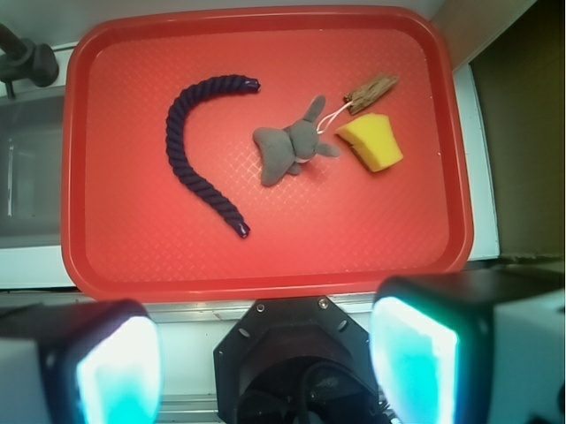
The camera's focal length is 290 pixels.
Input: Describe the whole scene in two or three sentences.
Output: A red tray with rounded corners holds a dark twisted rope, a grey plush animal, a yellow spongy piece and a small brown piece that looks like wood. The rope lies in a curve on the left, while the other items are grouped toward the upper right. Parts of a gripper with glowing blue-green areas are visible along the bottom of the view.
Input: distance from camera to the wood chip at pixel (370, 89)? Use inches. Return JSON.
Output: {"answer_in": 11.7}
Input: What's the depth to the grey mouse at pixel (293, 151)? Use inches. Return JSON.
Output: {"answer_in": 11.1}
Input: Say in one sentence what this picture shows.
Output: A gripper is held over a red tray with a few small objects lying on it.
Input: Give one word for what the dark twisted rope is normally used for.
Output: Tying
